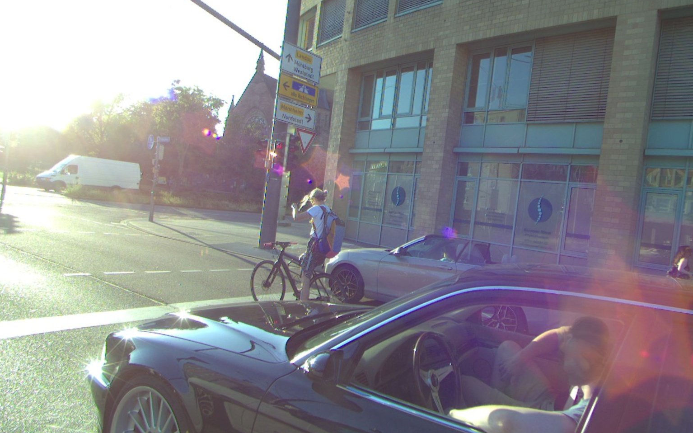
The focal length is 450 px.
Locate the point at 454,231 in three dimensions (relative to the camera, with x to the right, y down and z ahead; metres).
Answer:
(3.59, 0.48, 14.58)

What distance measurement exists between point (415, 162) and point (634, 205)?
7.35 meters

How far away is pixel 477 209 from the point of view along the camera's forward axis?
1388 cm

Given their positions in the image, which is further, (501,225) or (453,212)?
(453,212)

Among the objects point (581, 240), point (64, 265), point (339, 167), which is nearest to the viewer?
point (64, 265)

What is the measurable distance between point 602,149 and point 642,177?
1.16 m

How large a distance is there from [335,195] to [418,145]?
14.1 feet

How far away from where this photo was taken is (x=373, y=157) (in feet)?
58.5

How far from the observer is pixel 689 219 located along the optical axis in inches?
403

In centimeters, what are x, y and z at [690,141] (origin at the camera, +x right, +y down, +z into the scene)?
(828, -174, 1023)

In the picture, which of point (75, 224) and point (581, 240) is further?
point (75, 224)

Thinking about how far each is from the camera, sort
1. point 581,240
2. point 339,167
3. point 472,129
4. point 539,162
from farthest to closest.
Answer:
1. point 339,167
2. point 472,129
3. point 539,162
4. point 581,240

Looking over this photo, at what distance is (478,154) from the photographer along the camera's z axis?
1406 cm

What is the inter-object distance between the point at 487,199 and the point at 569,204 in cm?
259

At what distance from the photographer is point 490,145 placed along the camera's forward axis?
13.7 meters

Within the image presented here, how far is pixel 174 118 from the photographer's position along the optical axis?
156 feet

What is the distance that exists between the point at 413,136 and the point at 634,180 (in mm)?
7608

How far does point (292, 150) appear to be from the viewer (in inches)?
926

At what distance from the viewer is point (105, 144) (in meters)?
74.3

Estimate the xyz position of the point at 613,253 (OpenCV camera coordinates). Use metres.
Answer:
(6.56, 0.89, 10.55)

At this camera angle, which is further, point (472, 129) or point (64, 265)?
point (472, 129)

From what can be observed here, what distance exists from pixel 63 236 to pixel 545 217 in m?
12.8

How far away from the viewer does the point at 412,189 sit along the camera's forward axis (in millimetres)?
15985
